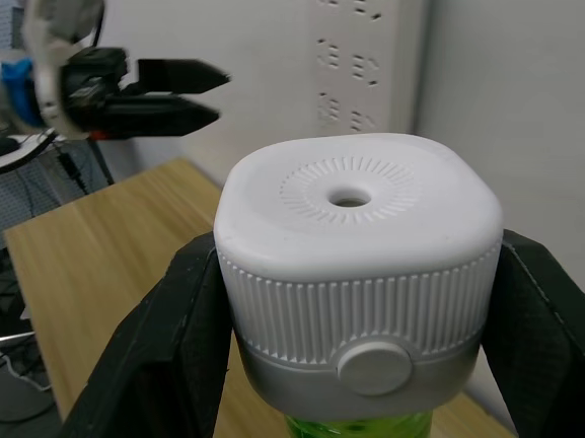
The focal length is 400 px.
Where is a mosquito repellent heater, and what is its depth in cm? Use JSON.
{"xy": [356, 256], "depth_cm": 6.4}
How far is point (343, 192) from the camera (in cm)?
8.7
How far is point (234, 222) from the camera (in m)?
0.072
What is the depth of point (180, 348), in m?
0.059
